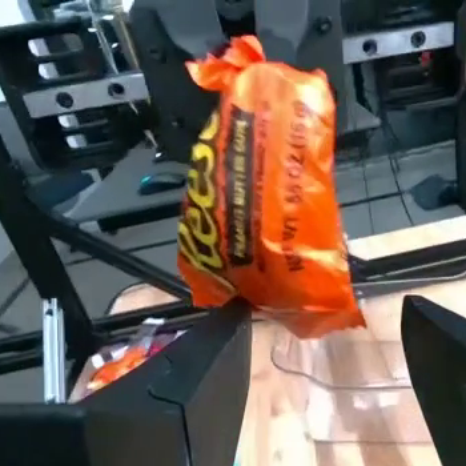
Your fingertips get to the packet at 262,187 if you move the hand 17 mm left, 34 mm up and 5 mm back.
